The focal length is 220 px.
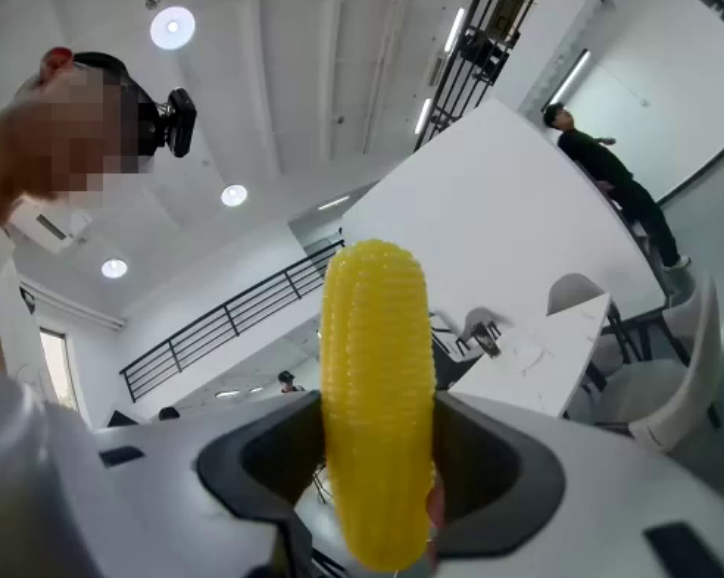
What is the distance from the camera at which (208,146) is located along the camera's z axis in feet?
12.437

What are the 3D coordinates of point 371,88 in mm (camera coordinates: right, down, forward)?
(169, -5089, 4545)

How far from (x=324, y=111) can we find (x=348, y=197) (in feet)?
7.910

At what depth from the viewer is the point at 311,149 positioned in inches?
217.30

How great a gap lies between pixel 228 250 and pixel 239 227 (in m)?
0.667

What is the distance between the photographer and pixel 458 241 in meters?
2.246

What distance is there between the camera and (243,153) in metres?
4.483

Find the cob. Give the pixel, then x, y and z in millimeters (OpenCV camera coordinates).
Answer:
(377, 389), at (5, 36, 77)

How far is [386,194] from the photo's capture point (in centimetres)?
289.7

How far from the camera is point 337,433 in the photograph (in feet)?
0.258

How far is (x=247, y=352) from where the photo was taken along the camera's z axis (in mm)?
4099

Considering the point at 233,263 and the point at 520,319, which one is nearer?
the point at 520,319

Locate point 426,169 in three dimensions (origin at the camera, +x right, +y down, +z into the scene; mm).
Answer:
(654, -1244, 2102)

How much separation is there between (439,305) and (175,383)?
5.280m

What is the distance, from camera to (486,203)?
1725 mm

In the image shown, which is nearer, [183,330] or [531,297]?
[531,297]

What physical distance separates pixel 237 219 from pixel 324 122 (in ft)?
10.702

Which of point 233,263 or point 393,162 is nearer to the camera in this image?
point 233,263
